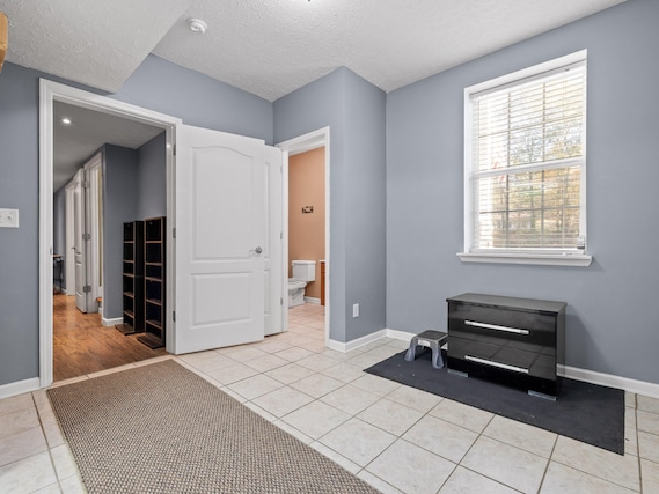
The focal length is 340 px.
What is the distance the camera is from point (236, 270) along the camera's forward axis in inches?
132

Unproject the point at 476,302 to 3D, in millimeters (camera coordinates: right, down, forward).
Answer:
(1093, 412, 2507)

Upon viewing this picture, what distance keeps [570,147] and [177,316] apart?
138 inches

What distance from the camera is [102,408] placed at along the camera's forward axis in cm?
213

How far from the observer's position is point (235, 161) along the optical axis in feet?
11.1

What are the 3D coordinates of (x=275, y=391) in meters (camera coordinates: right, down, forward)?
(-0.37, 0.99, 2.35)

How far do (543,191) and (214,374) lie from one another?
117 inches

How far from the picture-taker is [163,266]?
359 centimetres

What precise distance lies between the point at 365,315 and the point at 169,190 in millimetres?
2221

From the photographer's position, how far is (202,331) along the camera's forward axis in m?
3.19

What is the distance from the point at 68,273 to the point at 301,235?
504 cm

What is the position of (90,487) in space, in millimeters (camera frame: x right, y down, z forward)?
(-981, 993, 1437)

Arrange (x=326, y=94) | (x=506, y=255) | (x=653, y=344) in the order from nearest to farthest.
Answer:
(x=653, y=344), (x=506, y=255), (x=326, y=94)

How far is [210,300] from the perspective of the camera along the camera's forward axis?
127 inches

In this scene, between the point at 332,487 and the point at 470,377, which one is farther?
the point at 470,377

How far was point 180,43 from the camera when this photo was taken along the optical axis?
9.23 ft

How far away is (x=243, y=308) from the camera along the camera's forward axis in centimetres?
341

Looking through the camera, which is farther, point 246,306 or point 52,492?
point 246,306

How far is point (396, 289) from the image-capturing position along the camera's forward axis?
3613mm

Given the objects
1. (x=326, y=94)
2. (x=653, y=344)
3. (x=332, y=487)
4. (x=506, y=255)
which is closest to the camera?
(x=332, y=487)

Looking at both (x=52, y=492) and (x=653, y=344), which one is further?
(x=653, y=344)

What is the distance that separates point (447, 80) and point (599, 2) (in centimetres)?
117

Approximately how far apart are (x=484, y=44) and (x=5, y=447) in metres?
4.10
